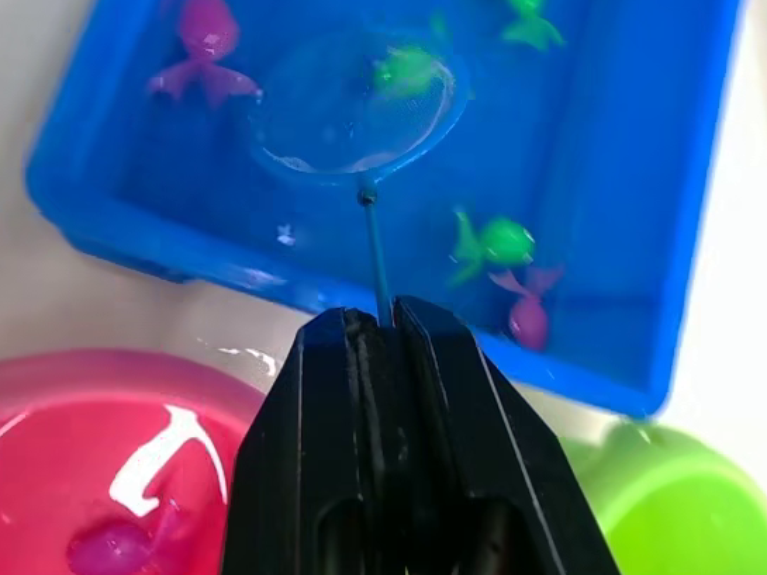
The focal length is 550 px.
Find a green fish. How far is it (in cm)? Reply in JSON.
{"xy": [504, 243], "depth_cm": 22.8}
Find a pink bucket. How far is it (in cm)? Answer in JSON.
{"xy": [28, 451], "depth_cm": 16.3}
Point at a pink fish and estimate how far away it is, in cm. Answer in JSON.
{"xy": [207, 27], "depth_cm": 19.1}
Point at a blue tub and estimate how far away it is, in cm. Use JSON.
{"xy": [580, 139], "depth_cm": 23.9}
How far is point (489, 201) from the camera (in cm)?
23.3
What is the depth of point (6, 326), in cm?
18.1
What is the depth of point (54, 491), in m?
0.168
